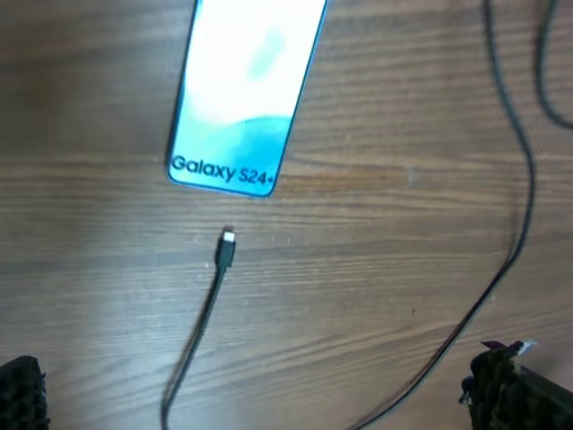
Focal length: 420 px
gripper line to the phone at (254, 36), vertical (wrist cam) ... 67 mm up.
jaw tips to the phone at (254, 36) forward along the tool axis ... 201 mm.
